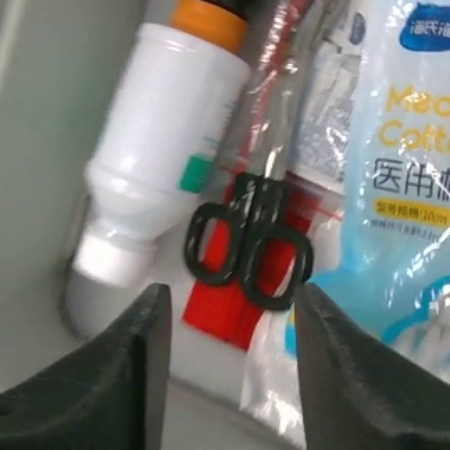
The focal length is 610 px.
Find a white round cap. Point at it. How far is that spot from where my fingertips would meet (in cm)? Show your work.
Where the fingertips would meet: pixel (232, 293), depth ≈ 15.0 cm
White round cap: pixel (111, 260), depth ≈ 23.6 cm
Ahead = object depth − fingertip depth = 23.6 − 15.0 = 8.6 cm
Right of the fingertips ≈ -4.8 cm
Down from the fingertips ≈ -0.4 cm
Straight-line distance = √(ahead² + right² + down²) = √(8.6² + (-4.8)² + (-0.4)²) = 9.9 cm
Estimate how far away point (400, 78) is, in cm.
18.7
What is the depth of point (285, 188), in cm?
22.5
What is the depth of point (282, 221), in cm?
22.5
